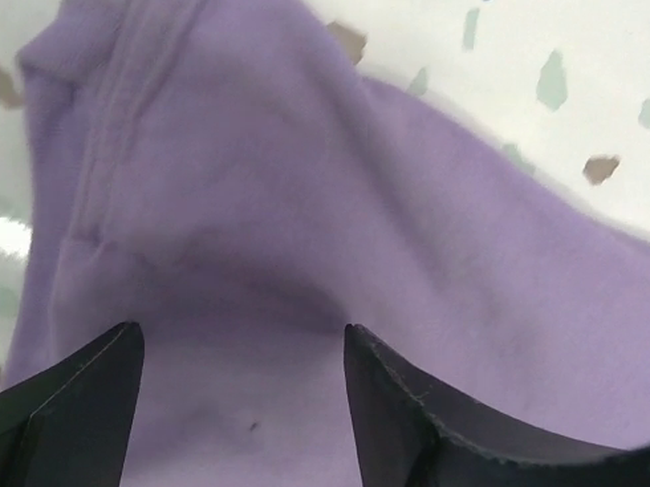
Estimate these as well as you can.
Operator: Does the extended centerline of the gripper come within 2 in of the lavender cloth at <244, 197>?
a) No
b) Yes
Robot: b
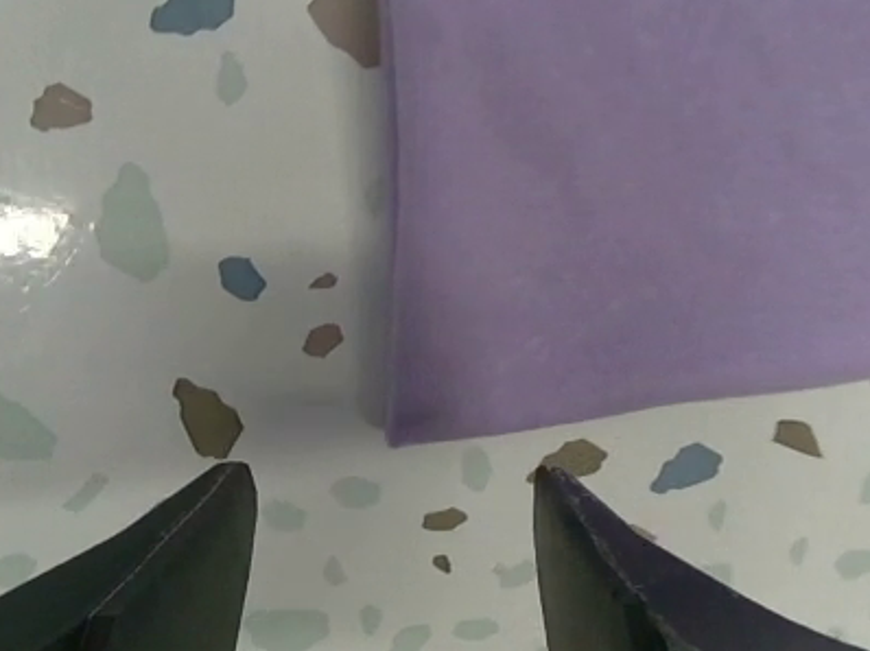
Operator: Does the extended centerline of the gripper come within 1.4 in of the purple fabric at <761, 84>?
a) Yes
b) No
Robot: b
